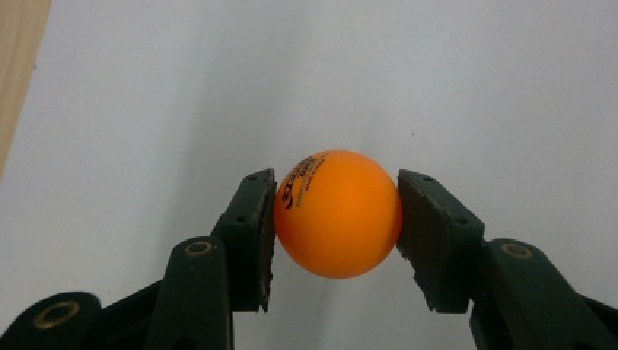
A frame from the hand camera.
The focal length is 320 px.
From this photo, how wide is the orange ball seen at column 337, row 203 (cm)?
about 3.3cm

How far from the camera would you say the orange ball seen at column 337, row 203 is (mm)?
about 76mm

